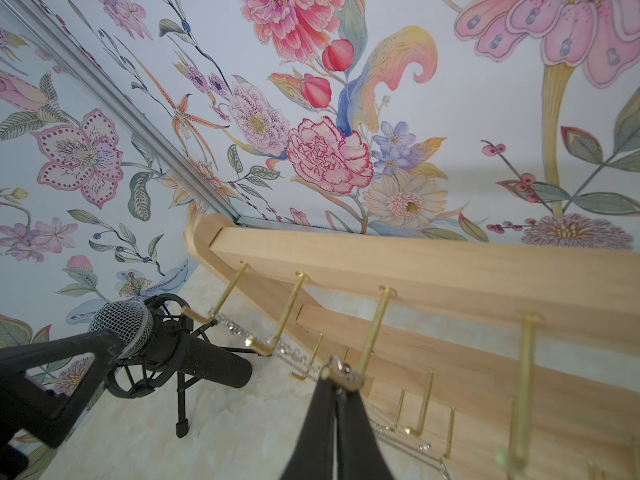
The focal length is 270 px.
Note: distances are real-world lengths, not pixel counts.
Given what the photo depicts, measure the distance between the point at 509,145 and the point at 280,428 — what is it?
39.9cm

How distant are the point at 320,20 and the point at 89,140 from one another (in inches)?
21.99

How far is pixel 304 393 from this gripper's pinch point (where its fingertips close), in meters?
0.306

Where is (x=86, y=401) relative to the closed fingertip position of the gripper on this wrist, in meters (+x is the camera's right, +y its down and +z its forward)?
(-0.144, 0.042, 0.075)

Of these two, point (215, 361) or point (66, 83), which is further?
point (66, 83)

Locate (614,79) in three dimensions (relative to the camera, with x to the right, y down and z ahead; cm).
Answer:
(19.9, -10.1, 16.6)

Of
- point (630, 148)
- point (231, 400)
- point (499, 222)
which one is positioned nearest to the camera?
point (630, 148)

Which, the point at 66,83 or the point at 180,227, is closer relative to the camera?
the point at 66,83

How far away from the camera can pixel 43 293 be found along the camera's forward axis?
0.545 m

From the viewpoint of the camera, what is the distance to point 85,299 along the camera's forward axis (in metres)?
0.592

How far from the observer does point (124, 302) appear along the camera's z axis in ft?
0.889

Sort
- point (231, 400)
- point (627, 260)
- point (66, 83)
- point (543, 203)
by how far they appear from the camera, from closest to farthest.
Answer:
point (627, 260), point (543, 203), point (231, 400), point (66, 83)

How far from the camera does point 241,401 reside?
0.410 meters

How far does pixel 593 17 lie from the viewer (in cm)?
14.9

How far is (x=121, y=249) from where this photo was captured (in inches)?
24.47

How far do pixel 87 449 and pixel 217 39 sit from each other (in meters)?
0.668

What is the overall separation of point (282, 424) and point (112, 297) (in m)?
0.498

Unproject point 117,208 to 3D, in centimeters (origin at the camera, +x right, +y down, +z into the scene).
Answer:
(-43.5, -6.5, 60.5)

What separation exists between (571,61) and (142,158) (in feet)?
2.393

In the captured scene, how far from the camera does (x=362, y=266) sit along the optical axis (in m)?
0.095

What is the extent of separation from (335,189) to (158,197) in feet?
1.531

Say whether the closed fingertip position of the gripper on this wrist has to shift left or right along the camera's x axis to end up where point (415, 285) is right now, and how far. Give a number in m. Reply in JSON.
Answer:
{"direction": "right", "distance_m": 0.025}

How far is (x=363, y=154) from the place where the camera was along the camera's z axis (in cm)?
33.5

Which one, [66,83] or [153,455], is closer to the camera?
[153,455]

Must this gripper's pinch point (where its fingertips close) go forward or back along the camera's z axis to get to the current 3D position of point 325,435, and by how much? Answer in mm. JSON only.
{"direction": "back", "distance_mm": 31}

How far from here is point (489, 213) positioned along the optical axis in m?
0.305

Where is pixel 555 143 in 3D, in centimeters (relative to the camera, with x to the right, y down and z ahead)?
(19.8, -7.6, 21.1)
